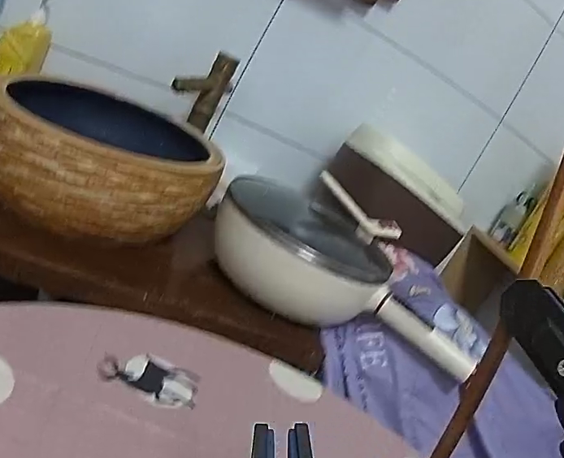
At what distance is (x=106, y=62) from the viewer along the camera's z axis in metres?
0.90

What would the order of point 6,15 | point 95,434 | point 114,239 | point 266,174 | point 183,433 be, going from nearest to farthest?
point 95,434 < point 183,433 < point 114,239 < point 6,15 < point 266,174

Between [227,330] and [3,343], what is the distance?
11.96 inches

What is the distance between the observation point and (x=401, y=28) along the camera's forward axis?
993 mm

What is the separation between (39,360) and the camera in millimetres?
411

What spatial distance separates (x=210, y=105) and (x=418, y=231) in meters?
0.45

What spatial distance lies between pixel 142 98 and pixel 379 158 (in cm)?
46.9

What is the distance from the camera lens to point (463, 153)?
114.9 cm

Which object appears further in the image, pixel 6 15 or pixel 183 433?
pixel 6 15

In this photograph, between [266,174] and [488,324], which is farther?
[488,324]

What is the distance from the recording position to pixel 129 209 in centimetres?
60.3

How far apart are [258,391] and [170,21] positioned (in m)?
0.71

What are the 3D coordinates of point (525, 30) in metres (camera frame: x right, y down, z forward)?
(0.574, -0.498, 1.036)

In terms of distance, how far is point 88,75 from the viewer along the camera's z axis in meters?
0.90

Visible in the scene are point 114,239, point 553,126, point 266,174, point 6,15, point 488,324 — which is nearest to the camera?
point 114,239

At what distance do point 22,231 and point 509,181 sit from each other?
44.17 inches

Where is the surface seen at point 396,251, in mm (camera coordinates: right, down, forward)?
(210, 38, 900)

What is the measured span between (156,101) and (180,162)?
0.20 metres

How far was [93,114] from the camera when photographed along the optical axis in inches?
32.27

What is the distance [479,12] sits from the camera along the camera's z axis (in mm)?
1002

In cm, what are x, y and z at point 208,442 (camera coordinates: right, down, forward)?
(-6.8, 19.5, 42.6)

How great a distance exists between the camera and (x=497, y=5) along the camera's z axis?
100.0cm
